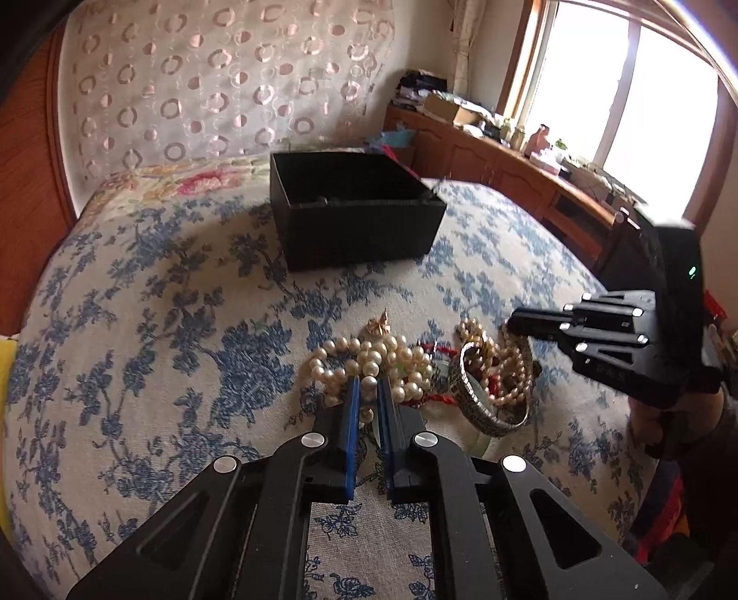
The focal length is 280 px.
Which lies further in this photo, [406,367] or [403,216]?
[403,216]

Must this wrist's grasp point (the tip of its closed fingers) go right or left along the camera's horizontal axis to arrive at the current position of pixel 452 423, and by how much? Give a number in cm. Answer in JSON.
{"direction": "right", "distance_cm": 4.8}

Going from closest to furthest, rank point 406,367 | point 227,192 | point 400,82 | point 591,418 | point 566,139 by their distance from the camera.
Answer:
point 406,367
point 591,418
point 227,192
point 566,139
point 400,82

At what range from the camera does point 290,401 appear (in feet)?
0.468

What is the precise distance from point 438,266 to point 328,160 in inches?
6.16

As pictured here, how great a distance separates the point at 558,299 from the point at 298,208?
26.9cm

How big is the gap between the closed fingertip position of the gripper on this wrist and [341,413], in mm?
40

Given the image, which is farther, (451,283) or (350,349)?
(451,283)

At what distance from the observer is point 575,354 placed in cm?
14.2

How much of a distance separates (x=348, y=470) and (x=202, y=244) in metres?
0.228

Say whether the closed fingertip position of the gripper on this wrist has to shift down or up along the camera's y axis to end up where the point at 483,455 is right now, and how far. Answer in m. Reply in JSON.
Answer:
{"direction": "down", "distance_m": 0.045}

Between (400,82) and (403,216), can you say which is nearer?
(403,216)

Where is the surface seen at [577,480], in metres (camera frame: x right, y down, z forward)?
(0.140, 0.111, 0.127)

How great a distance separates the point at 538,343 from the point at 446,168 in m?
1.670

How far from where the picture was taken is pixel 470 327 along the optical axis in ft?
0.658

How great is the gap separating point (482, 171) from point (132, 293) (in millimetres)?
1618

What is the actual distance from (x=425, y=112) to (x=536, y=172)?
0.956 m

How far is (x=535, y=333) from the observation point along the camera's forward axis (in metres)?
0.185

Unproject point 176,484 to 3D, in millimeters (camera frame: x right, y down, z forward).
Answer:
(-94, 83, 96)

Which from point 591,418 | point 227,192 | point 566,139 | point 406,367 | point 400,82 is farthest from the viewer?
point 400,82

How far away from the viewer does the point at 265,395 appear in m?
0.142

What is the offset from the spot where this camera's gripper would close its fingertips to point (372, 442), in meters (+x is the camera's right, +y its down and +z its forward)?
(0.002, 0.031, 0.005)

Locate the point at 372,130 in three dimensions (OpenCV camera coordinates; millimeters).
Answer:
(33, -1451, 1907)

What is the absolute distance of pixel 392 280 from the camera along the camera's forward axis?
222 millimetres

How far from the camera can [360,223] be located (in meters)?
0.195

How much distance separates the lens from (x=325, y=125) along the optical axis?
1721 millimetres

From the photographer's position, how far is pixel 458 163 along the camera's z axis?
1.456 meters
